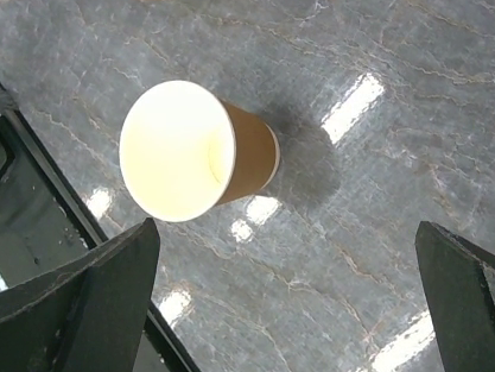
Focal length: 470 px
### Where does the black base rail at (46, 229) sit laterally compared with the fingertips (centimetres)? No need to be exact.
Roughly 24 cm left for the black base rail at (46, 229).

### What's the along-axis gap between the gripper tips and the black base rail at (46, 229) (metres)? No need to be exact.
Roughly 0.18 m ahead of the tips.

